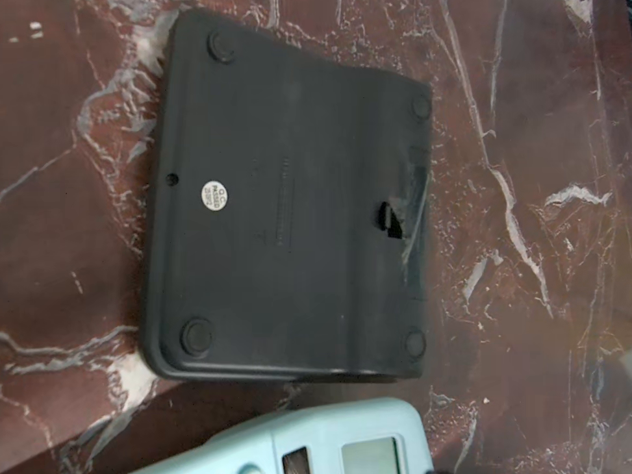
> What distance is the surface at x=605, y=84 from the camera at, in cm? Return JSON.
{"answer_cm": 46.0}
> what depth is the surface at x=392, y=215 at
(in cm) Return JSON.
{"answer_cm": 17.7}
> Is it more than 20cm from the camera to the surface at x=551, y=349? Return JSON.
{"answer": true}
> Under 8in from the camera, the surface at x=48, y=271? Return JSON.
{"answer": true}
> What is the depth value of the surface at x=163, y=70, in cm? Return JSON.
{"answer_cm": 14.4}
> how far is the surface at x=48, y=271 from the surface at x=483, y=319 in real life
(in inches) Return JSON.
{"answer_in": 9.7}
